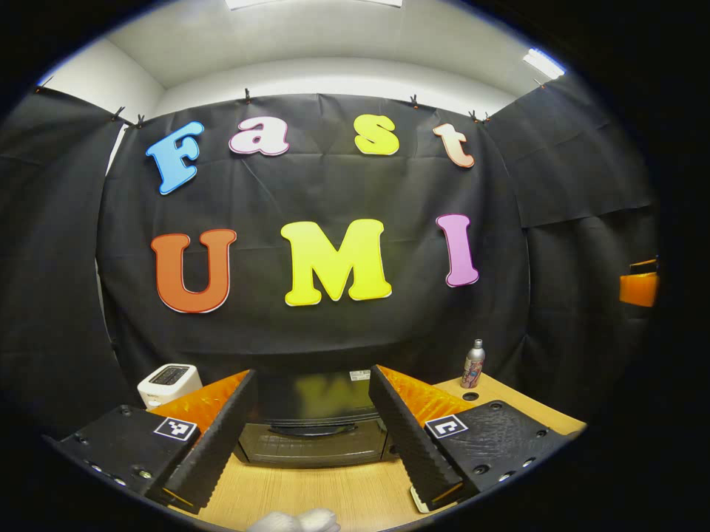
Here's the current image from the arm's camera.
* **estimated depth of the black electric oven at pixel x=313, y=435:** 25.7 cm
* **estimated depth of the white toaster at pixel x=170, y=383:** 35.8 cm
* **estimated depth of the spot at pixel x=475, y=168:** 88.8 cm
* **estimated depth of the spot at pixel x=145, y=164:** 56.4 cm
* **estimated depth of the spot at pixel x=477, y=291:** 81.2 cm
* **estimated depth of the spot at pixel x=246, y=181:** 68.6 cm
